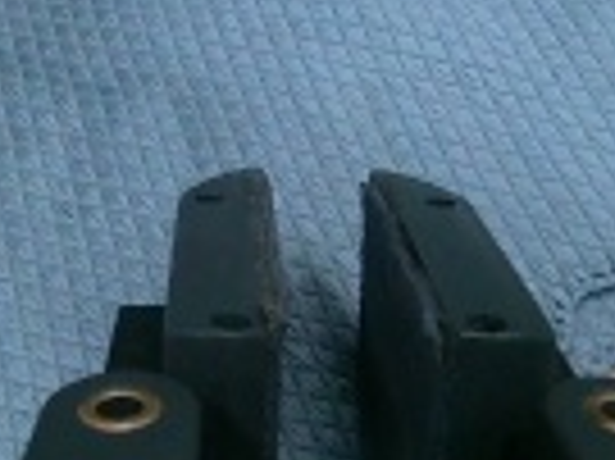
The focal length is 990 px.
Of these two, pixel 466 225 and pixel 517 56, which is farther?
pixel 517 56

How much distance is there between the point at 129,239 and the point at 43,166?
0.052 ft

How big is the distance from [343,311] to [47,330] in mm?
35

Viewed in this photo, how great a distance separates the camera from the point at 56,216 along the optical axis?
0.120m

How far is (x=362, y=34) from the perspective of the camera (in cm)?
13.7

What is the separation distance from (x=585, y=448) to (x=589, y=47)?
0.085 metres

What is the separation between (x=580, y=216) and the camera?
123 mm

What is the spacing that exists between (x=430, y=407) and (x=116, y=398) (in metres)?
0.023

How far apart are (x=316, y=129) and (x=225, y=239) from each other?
0.046 meters

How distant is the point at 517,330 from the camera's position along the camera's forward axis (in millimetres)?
73

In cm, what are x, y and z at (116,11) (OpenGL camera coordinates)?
(-2.7, 3.1, -13.7)

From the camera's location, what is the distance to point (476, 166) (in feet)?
0.414

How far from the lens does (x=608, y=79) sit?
0.134 meters

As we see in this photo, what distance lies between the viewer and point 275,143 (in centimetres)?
12.4

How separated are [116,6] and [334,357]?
66mm

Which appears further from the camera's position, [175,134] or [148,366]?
[175,134]

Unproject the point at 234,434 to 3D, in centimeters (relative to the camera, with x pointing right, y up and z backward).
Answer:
(-0.5, -1.5, -7.2)

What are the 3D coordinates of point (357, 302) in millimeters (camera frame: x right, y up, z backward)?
(5, -7, -102)

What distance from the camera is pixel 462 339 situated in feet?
0.234

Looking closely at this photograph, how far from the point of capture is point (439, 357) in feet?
0.238
